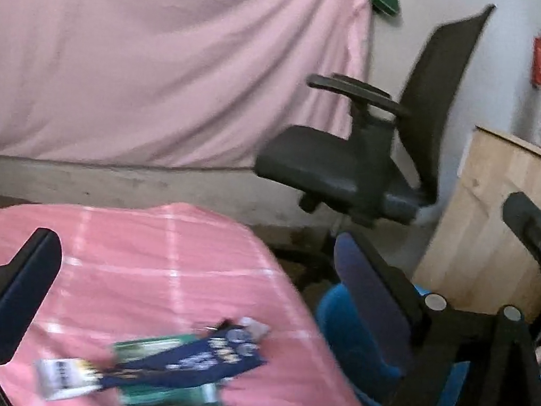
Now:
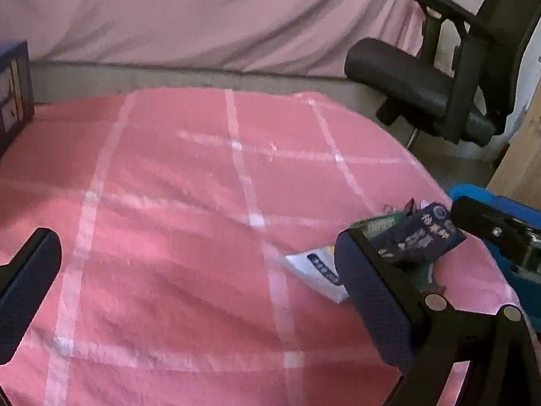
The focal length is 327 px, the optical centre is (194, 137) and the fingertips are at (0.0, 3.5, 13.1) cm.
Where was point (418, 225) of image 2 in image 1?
[203, 348]
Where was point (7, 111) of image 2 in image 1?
out of view
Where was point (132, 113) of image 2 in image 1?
out of view
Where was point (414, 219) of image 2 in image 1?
[200, 343]
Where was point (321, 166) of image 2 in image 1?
[149, 282]
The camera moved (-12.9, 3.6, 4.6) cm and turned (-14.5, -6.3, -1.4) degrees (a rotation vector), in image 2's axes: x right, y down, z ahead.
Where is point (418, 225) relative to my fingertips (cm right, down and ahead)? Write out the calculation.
Match in image 1: (203, 348)
Lens distortion: too large to triangulate
Depth by eye ≈ 18.2 cm
Right of the camera ≈ 15.6 cm
Down from the camera ≈ 6.1 cm
Offset = (right, down, depth) - fingertips = (15.6, 6.1, 18.2) - (0.0, 3.5, 13.1) = (15.6, 2.6, 5.1) cm
Between the fingers? no
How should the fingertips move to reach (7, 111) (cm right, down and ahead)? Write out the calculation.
Match in image 1: out of view, so can't triangulate
Depth by eye ≈ 22.6 cm
Right of the camera ≈ -14.7 cm
Down from the camera ≈ -2.1 cm
Offset = (right, down, depth) - fingertips = (-14.7, -2.1, 22.6) - (0.0, 3.5, 13.1) = (-14.7, -5.6, 9.5) cm
Between the fingers? no
